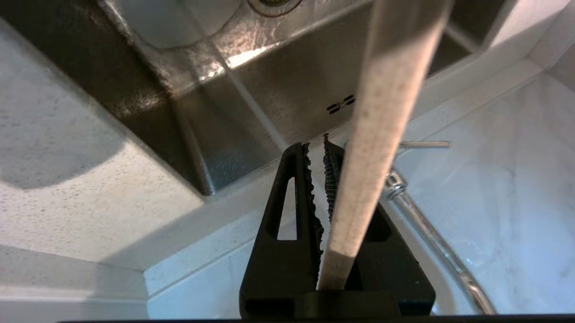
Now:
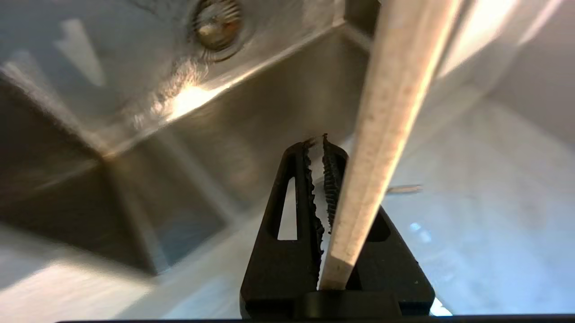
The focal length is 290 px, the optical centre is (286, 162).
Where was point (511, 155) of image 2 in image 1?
[563, 135]
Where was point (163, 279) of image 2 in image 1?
[212, 199]
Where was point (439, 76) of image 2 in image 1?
[493, 45]
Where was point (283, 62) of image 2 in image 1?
[335, 23]
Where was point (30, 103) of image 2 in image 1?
[122, 39]
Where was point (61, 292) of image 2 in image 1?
[141, 182]
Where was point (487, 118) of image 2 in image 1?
[543, 95]
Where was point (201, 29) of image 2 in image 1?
out of view
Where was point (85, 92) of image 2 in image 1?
[162, 34]
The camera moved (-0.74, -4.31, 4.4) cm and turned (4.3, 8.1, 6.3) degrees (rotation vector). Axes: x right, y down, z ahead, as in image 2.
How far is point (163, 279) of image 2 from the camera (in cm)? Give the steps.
In image 1: (212, 199)
Lens distortion: small
Without the rotation = (212, 199) rotated by (-4.3, -8.1, -6.3) degrees = (171, 234)
Shift in y = 234 − 279 = -45 px
Pixels from centre = 234 − 162 = 72 px
Depth = (focal length × move down − pixels from centre × move ahead) ÷ shift = (290 × (-4.31) − 72 × 4.4) ÷ (-45) = (-1249.9 − 316.8) ÷ (-45) = -1566.7 ÷ (-45) = 34.8 cm
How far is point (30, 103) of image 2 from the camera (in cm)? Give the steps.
In image 1: (122, 39)
Lens distortion: small
Without the rotation = (122, 39) rotated by (-4.3, -8.1, -6.3) degrees = (56, 75)
Shift in y = 75 − 103 = -28 px
Pixels from centre = 75 − 162 = -87 px
Depth = (focal length × move down − pixels from centre × move ahead) ÷ shift = (290 × (-4.31) − (-87) × 4.4) ÷ (-28) = (-1249.9 − (-382.8)) ÷ (-28) = -867.1 ÷ (-28) = 31.0 cm
